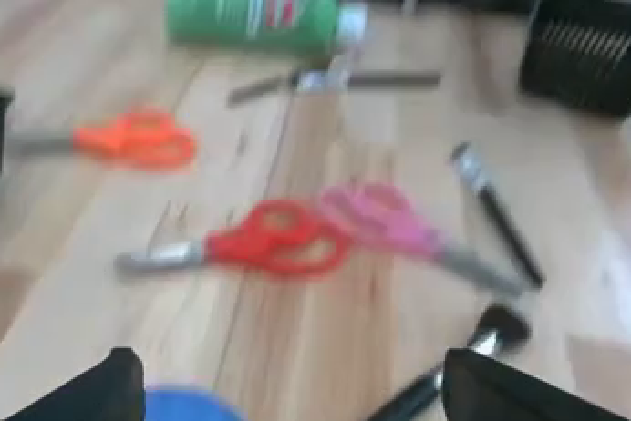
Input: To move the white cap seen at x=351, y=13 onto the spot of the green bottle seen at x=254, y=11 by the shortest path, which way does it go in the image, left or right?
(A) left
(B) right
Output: A
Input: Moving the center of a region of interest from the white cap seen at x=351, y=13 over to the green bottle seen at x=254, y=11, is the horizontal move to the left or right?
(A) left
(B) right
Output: A
